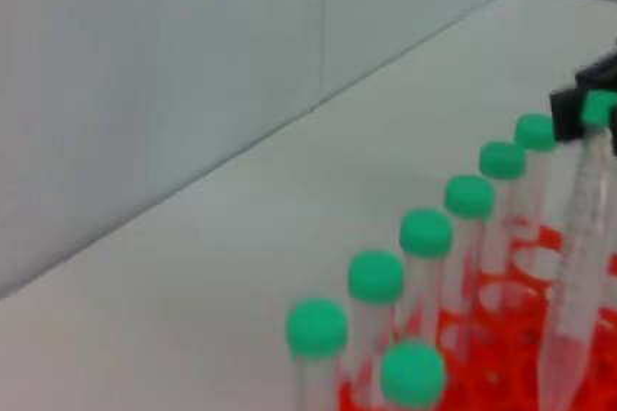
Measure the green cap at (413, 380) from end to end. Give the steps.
Actual size ≈ 2.1 cm
Opposite edges: (413, 342), (413, 408)
Size in pixels = 408 − 342 = 66 px
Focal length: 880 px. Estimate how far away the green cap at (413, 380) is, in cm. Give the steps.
Distance = focal length × actual size / size in pixels = 880 × 2.1 / 66 = 28.0 cm
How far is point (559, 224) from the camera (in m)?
0.554
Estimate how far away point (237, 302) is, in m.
0.485
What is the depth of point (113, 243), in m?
0.530
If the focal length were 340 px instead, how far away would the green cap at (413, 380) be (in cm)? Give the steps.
Distance = focal length × actual size / size in pixels = 340 × 2.1 / 66 = 10.8 cm
